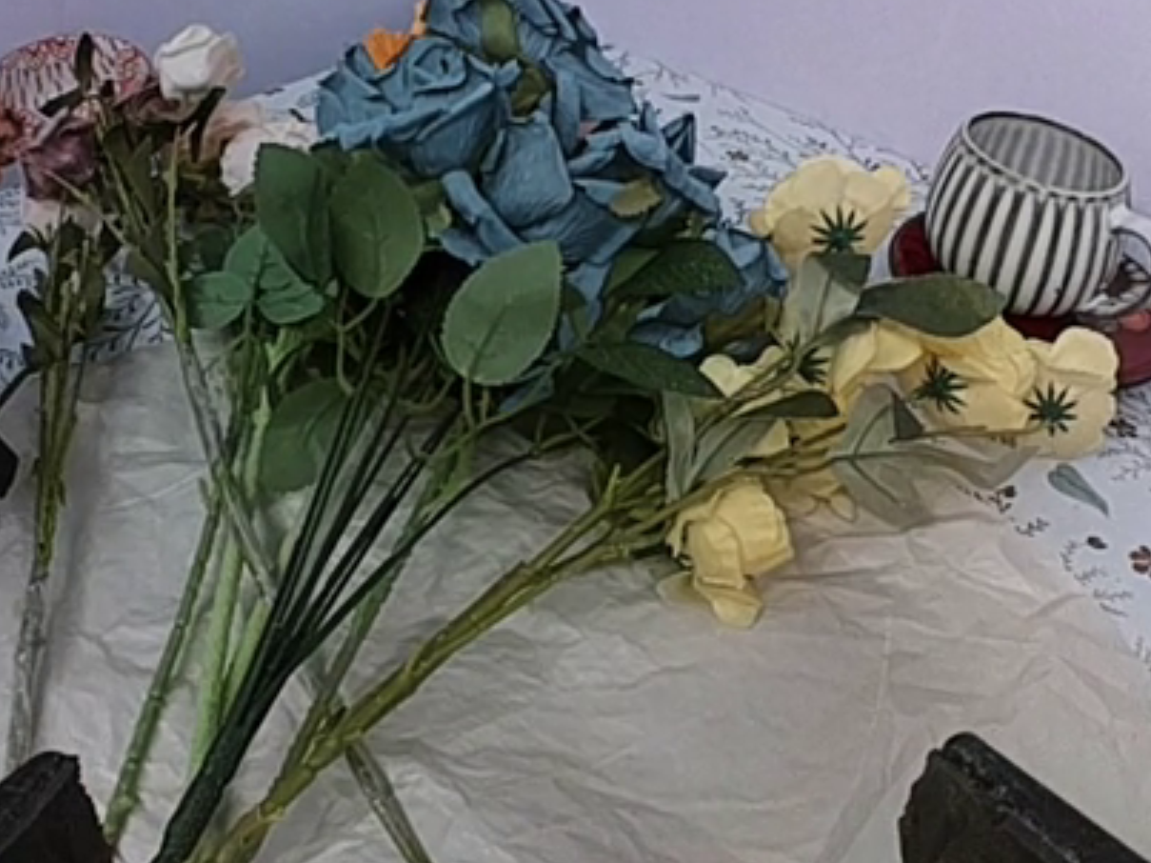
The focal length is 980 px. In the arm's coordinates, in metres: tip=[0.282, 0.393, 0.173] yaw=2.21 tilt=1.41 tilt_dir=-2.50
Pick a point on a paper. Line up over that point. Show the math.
Paper: pixel (655, 798)
Going straight down, the gripper lands: below the image
Error right in the image ≈ 0.039 m
Error up in the image ≈ 0.082 m
Image right, in the arm's axes = (cos(yaw), sin(yaw)) = (cos(2.21), sin(2.21)) = (-0.597, 0.803)
Image up, in the arm's axes = (-sin(yaw), cos(yaw)) = (-0.803, -0.597)
Move = error right × image right + error up × image up = 0.039 × (-0.597, 0.803) + 0.082 × (-0.803, -0.597) = (-0.089, -0.018) m
New position = tip + move = (0.282, 0.393) + (-0.089, -0.018) = (0.193, 0.375) m
Distance to move = √((-0.089)² + (-0.018)²) = 0.091 m
Lined up already (within 0.02 m)? 0.091 ≥ 0.02, so no
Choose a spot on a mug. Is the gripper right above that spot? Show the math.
Mug: pixel (1032, 218)
Going straight down, the gripper lands: below the image
Error right in the image ≈ 0.234 m
Error up in the image ≈ 0.290 m
Image right, in the arm's axes = (cos(yaw), sin(yaw)) = (cos(2.21), sin(2.21)) = (-0.597, 0.803)
Image up, in the arm's axes = (-sin(yaw), cos(yaw)) = (-0.803, -0.597)
Move = error right × image right + error up × image up = 0.234 × (-0.597, 0.803) + 0.290 × (-0.803, -0.597) = (-0.373, 0.015) m
New position = tip + move = (0.282, 0.393) + (-0.373, 0.015) = (-0.091, 0.408) m
Distance to move = √((-0.373)² + 0.015²) = 0.373 m
Lined up (within 0.02 m)? 0.373 ≥ 0.02, so no
